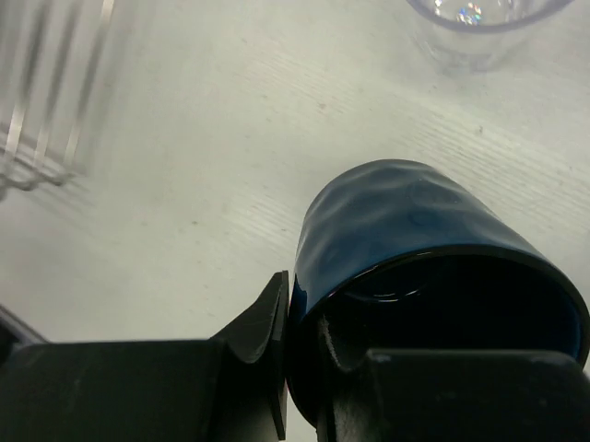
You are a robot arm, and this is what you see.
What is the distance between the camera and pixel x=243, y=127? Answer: Maybe 26.6 centimeters.
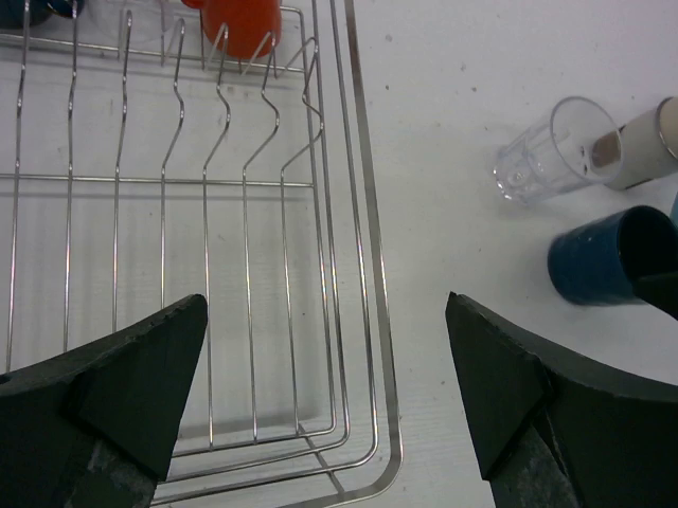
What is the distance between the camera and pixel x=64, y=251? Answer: Maybe 29.9 centimeters.
